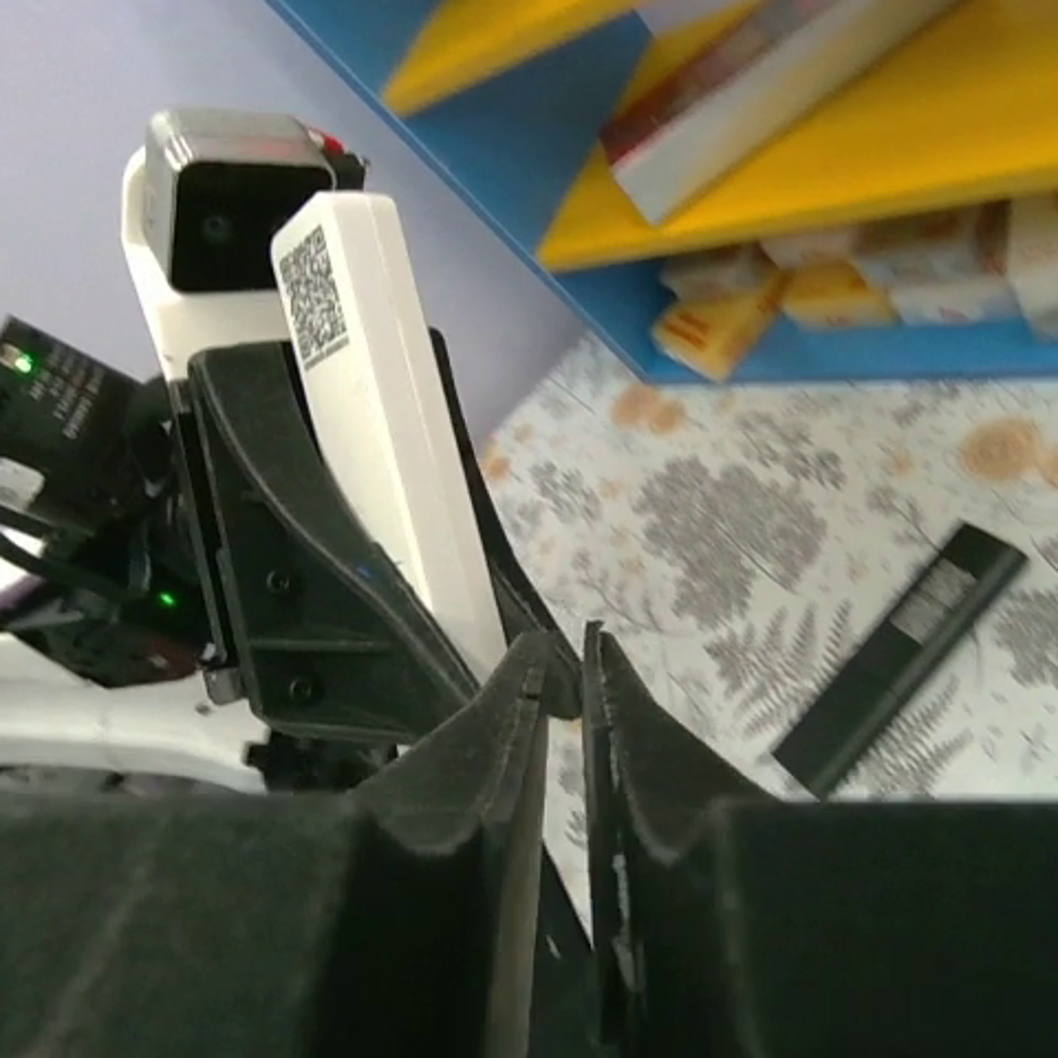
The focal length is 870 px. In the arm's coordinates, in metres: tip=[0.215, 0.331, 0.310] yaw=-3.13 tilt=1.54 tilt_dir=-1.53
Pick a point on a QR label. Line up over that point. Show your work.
QR label: pixel (305, 270)
Going straight down, the gripper lands at: (1044, 953)
Gap right in the image ≈ -0.048 m
Gap up in the image ≈ 0.102 m
Image right, in the arm's axes = (cos(yaw), sin(yaw)) = (cos(-3.13), sin(-3.13)) = (-1.000, -0.012)
Image up, in the arm's axes = (-sin(yaw), cos(yaw)) = (0.012, -1.000)
Move = gap right · image right + gap up · image up = -0.048 · (-1.000, -0.012) + 0.102 · (0.012, -1.000) = (0.049, -0.101) m
Goal = tip + move = (0.215, 0.331) + (0.049, -0.101) = (0.264, 0.230) m
Length of the move = √(0.049² + (-0.101)²) = 0.112 m
Lined up already (within 0.02 m)? 0.112 ≥ 0.02, so no
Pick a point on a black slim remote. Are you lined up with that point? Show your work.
Black slim remote: pixel (933, 616)
Going straight down, the gripper lands at: (1044, 953)
Gap right in the image ≈ -0.001 m
Gap up in the image ≈ 0.147 m
Image right, in the arm's axes = (cos(yaw), sin(yaw)) = (cos(-3.13), sin(-3.13)) = (-1.000, -0.012)
Image up, in the arm's axes = (-sin(yaw), cos(yaw)) = (0.012, -1.000)
Move = gap right · image right + gap up · image up = -0.001 · (-1.000, -0.012) + 0.147 · (0.012, -1.000) = (0.003, -0.147) m
Goal = tip + move = (0.215, 0.331) + (0.003, -0.147) = (0.218, 0.184) m
Length of the move = √(0.003² + (-0.147)²) = 0.147 m
Lined up (within 0.02 m)? 0.147 ≥ 0.02, so no
